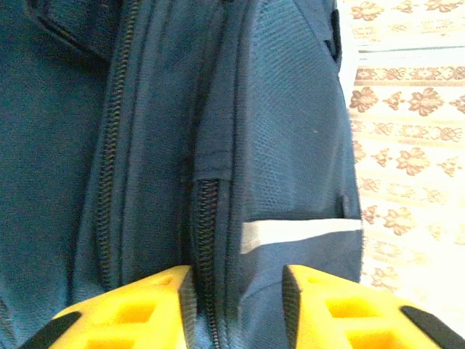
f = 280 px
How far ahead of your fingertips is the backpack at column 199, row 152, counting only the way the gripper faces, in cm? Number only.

0.8

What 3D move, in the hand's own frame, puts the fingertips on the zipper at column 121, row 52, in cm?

left: 3.4, up: 6.8, forward: 1.6

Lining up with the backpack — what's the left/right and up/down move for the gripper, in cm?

left: 1.2, up: 4.2

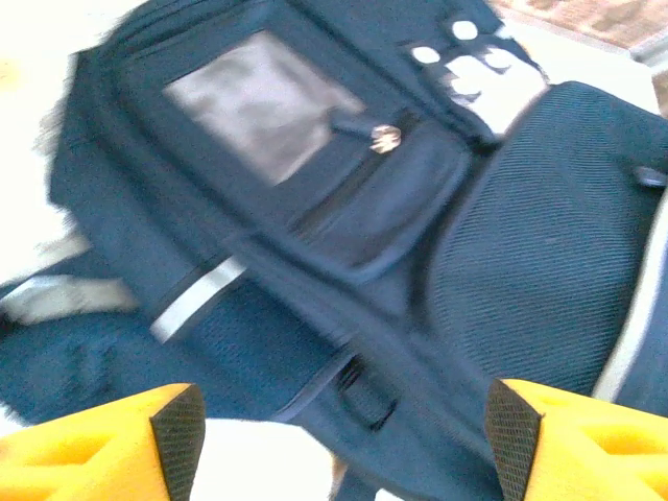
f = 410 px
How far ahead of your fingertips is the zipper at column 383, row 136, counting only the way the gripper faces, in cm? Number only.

16.2

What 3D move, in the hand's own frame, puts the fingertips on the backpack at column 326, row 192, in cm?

left: 0.8, up: 0.9, forward: 12.8

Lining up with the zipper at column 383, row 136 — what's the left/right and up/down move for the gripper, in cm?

right: 2.3, up: 3.1

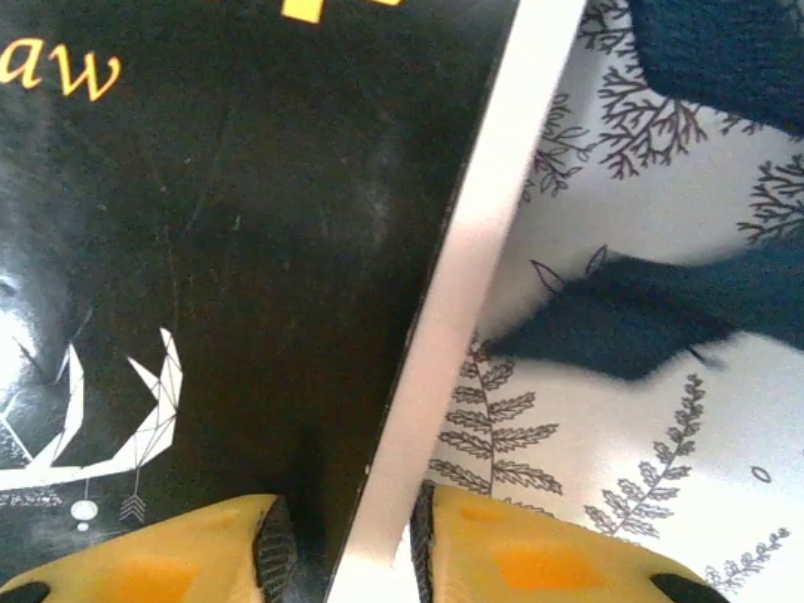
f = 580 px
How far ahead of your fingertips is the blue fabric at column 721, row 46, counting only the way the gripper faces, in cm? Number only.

0.8

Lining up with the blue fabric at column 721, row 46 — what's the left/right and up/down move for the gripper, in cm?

right: 4.7, up: 6.9

